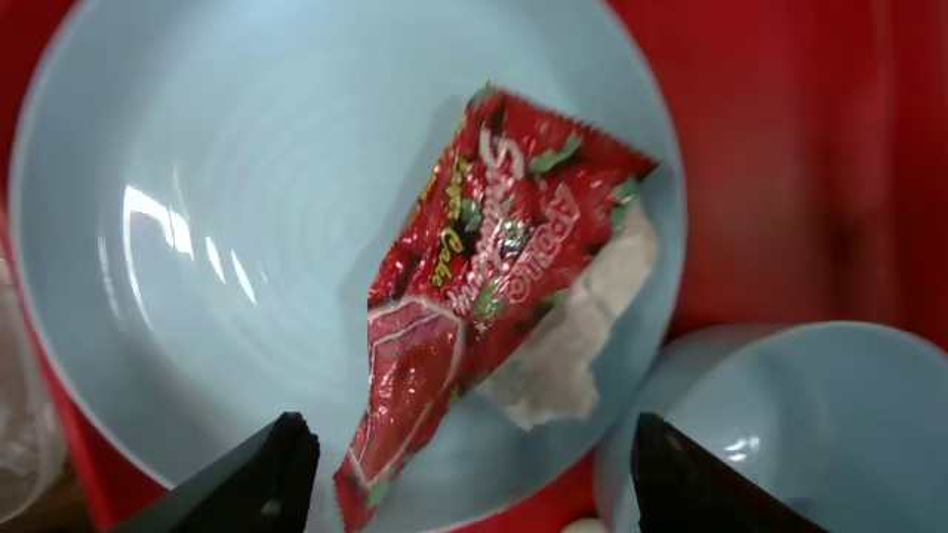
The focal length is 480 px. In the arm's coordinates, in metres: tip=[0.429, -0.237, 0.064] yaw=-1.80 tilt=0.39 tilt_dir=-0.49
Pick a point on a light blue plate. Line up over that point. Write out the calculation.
Light blue plate: pixel (224, 194)
Where the gripper would land: (457, 381)
Offset right in the image ≈ -0.070 m
Offset up in the image ≈ 0.052 m
Image right, in the arm's axes = (cos(yaw), sin(yaw)) = (cos(-1.80), sin(-1.80)) = (-0.227, -0.974)
Image up, in the arm's axes = (-sin(yaw), cos(yaw)) = (0.974, -0.227)
Move = offset right × image right + offset up × image up = -0.070 × (-0.227, -0.974) + 0.052 × (0.974, -0.227) = (0.067, 0.056) m
Goal = tip + move = (0.429, -0.237) + (0.067, 0.056) = (0.496, -0.181) m
Distance to move = √(0.067² + 0.056²) = 0.087 m
Lined up to begin with (within 0.02 m)? 0.087 ≥ 0.02, so no
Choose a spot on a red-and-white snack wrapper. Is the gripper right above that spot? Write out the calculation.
Red-and-white snack wrapper: pixel (474, 282)
Where the gripper would land: (457, 381)
Offset right in the image ≈ 0.005 m
Offset up in the image ≈ 0.028 m
Image right, in the arm's axes = (cos(yaw), sin(yaw)) = (cos(-1.80), sin(-1.80)) = (-0.227, -0.974)
Image up, in the arm's axes = (-sin(yaw), cos(yaw)) = (0.974, -0.227)
Move = offset right × image right + offset up × image up = 0.005 × (-0.227, -0.974) + 0.028 × (0.974, -0.227) = (0.026, -0.011) m
Goal = tip + move = (0.429, -0.237) + (0.026, -0.011) = (0.455, -0.248) m
Distance to move = √(0.026² + (-0.011)²) = 0.028 m
Lined up (within 0.02 m)? 0.028 ≥ 0.02, so no
